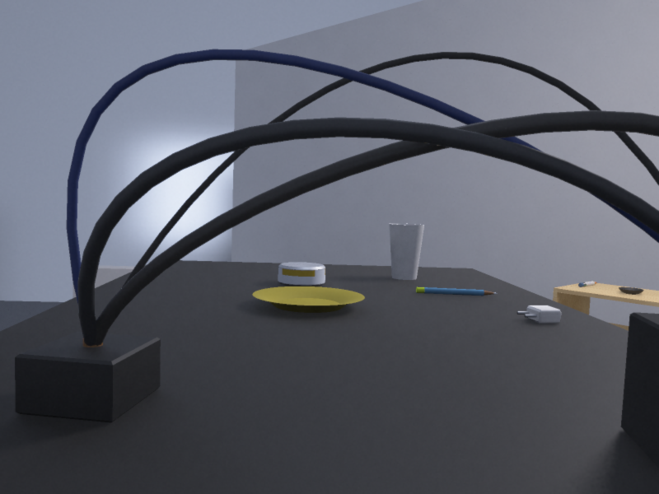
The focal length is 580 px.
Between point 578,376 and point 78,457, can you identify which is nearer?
point 78,457

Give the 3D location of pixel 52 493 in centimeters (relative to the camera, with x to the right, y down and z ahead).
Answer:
(-14.2, 12.6, 29.6)

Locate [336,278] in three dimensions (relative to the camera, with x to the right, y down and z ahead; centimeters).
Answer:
(1.4, 6.2, 112.8)

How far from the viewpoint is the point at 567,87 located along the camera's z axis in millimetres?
429

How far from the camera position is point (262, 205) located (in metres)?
0.363

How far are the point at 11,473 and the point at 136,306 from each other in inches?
18.87

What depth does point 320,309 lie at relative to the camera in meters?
0.778

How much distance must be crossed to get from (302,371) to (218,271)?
27.29 inches

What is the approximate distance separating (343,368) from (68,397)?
0.236m

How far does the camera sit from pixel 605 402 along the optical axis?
46.4cm

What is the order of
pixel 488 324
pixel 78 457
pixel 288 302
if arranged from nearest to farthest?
1. pixel 78 457
2. pixel 488 324
3. pixel 288 302

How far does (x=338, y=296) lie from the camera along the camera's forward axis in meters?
0.866

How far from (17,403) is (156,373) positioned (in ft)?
0.314

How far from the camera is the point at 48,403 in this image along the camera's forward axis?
0.392m

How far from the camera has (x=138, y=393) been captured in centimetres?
42.2

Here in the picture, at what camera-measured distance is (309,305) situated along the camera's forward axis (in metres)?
0.755

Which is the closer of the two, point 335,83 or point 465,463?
point 465,463
